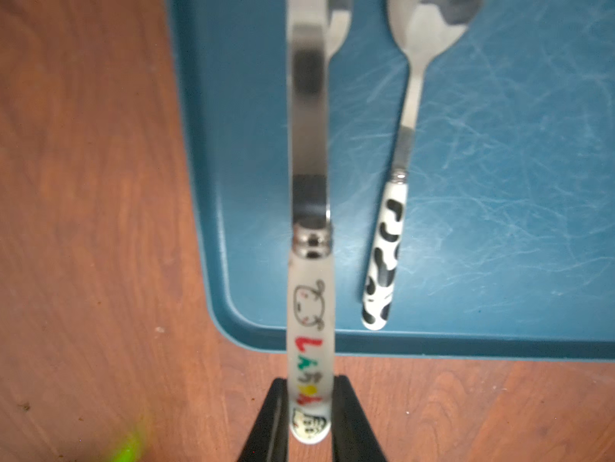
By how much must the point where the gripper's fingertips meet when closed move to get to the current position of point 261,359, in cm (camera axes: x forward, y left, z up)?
(9.9, 3.7, -3.9)

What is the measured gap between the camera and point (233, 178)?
135 millimetres

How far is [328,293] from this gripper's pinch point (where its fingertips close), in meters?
0.046

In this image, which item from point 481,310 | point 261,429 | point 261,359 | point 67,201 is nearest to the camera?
point 261,429

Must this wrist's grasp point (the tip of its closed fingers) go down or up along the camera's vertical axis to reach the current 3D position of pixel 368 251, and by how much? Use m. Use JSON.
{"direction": "up", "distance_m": 0.040}

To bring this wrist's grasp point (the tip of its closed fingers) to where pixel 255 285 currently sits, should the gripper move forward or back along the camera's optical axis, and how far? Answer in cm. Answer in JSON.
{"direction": "forward", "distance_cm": 6.8}

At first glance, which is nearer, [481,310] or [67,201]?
[67,201]

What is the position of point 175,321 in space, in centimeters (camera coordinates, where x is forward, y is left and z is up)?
(17.9, 9.0, -5.8)

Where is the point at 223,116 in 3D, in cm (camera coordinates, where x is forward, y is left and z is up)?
(12.3, 4.0, 5.0)

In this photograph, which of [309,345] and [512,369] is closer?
[309,345]

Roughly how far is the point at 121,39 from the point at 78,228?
9.9 cm

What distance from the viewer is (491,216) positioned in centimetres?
14.0

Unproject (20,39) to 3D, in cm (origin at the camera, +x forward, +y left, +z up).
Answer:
(11.5, 12.4, 7.8)

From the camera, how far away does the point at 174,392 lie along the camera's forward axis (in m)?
0.210

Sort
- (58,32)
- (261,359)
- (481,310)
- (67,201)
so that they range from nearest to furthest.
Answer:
(58,32) < (67,201) < (481,310) < (261,359)

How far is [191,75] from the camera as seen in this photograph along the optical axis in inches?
4.38

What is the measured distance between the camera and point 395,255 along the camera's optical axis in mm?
139

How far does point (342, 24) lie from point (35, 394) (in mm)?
325

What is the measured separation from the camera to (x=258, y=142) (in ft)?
0.419

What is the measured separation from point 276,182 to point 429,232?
0.090 meters

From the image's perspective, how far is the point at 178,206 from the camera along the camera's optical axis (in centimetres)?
14.5

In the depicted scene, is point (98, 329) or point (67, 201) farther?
point (98, 329)

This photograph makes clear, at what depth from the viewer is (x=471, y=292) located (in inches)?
6.37

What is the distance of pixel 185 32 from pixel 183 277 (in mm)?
122

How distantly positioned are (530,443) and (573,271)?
0.191m

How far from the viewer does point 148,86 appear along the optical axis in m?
0.122

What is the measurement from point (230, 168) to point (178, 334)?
0.122 metres
